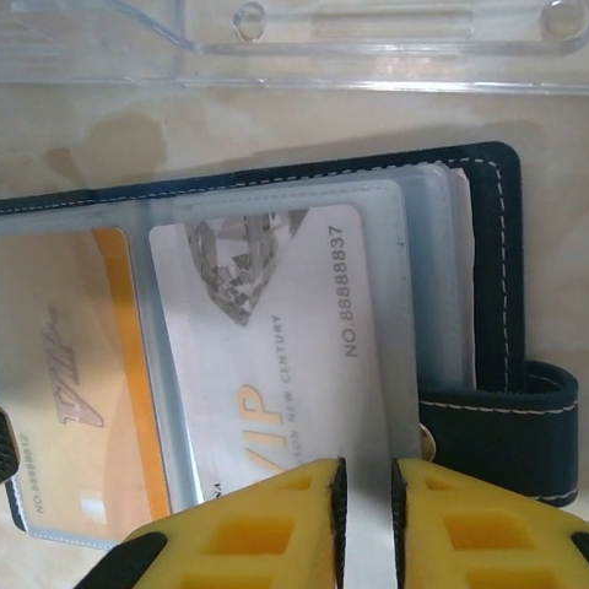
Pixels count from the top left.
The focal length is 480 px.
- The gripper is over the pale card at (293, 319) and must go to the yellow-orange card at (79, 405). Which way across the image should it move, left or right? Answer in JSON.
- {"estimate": "left"}
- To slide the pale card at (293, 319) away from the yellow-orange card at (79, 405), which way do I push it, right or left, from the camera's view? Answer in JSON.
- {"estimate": "right"}
